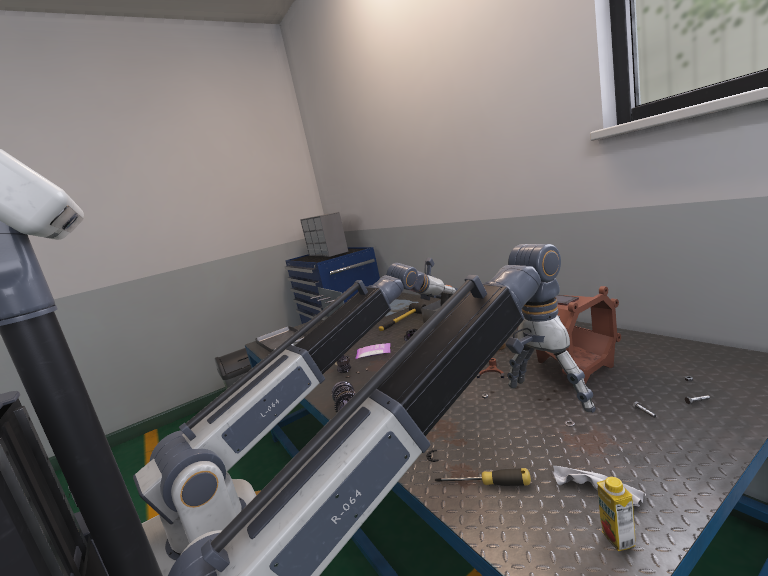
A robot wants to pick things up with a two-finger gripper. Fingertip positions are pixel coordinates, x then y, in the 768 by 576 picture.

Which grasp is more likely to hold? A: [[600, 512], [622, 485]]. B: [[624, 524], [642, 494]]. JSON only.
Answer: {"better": "A", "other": "slips"}

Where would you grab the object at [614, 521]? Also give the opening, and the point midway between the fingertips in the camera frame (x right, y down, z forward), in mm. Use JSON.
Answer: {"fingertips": [[588, 496], [644, 500]], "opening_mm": 86, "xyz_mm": [399, 363, 670]}

